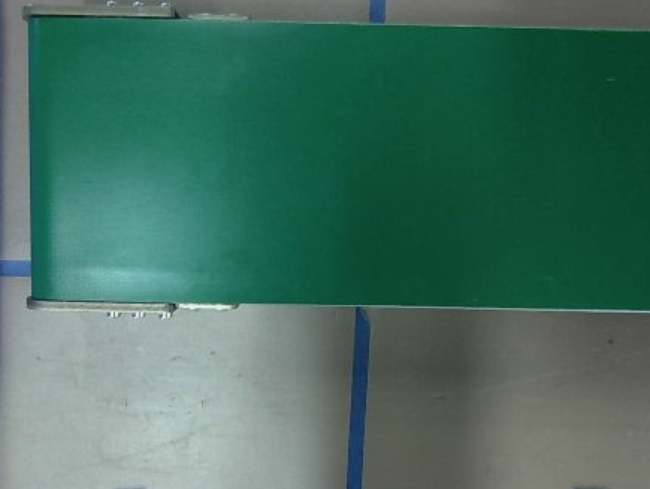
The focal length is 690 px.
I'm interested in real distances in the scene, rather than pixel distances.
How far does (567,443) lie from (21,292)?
0.365m

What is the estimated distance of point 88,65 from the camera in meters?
0.360

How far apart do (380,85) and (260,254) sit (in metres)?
0.109

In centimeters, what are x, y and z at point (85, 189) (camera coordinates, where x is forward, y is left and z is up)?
(36.4, 12.6, 2.9)

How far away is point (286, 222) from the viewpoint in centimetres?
36.9

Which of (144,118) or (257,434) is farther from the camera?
(257,434)

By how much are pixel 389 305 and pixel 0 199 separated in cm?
25.3

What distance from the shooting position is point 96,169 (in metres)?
0.363

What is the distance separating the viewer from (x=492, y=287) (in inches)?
14.71

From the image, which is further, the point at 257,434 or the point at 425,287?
the point at 257,434

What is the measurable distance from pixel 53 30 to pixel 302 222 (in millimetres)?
163

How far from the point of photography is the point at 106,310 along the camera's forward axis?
1.204 feet

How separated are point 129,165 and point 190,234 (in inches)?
1.90

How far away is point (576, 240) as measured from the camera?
0.375 metres

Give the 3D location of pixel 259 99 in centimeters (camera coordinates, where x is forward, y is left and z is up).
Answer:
(36.5, 3.5, 7.6)

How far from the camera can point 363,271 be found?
37.1cm

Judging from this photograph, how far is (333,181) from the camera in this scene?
1.210ft

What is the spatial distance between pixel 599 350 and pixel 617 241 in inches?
4.10

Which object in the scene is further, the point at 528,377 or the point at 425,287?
the point at 528,377

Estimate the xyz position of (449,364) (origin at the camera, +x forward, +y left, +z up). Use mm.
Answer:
(447, -80, -77)

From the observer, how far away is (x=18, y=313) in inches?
17.18
